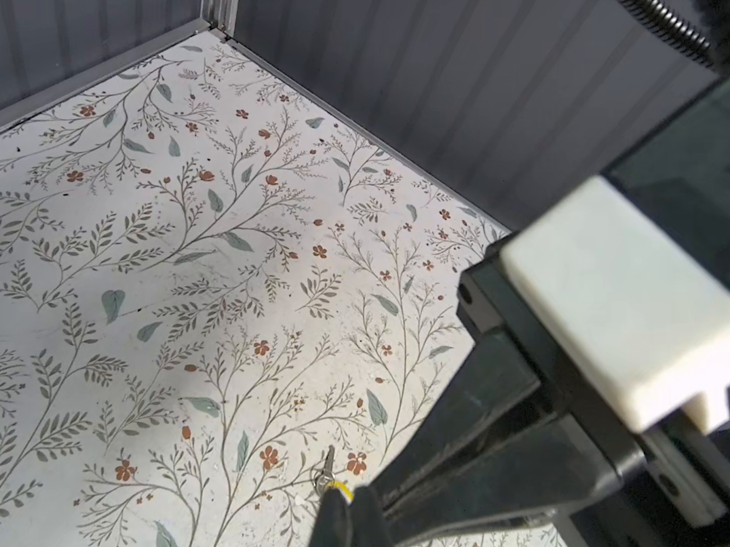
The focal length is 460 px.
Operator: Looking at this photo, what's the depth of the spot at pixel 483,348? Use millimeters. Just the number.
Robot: 144
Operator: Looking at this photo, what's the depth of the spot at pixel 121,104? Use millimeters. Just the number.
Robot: 511
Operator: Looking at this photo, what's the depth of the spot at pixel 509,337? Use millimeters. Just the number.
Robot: 144
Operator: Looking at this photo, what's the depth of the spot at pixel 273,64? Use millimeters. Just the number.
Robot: 722
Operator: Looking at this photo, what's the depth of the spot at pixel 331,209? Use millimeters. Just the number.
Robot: 546
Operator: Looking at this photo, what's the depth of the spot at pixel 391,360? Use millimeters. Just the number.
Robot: 467
